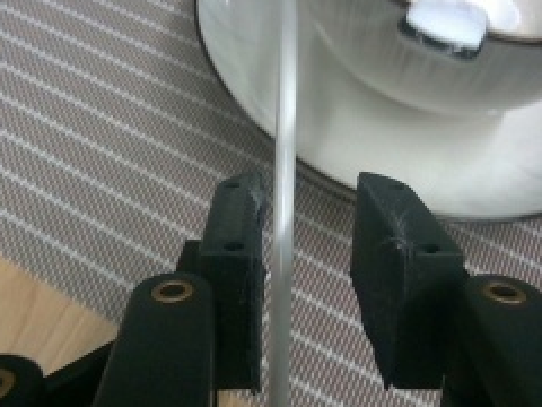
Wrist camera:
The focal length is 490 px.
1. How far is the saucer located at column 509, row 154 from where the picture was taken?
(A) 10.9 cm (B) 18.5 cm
B
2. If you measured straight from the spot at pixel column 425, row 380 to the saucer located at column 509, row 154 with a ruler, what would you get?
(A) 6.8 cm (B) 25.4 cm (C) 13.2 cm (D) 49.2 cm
C
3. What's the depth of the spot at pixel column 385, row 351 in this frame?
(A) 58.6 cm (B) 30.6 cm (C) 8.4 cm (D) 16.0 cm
C
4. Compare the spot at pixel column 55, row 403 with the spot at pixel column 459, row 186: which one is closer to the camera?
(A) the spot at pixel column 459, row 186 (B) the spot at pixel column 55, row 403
B
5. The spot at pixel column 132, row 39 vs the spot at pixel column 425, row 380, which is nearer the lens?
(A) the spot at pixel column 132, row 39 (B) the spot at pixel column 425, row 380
B
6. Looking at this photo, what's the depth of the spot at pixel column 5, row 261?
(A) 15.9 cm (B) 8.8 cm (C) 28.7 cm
A
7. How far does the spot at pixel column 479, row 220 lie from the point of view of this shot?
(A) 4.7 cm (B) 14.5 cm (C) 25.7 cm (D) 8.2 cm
B
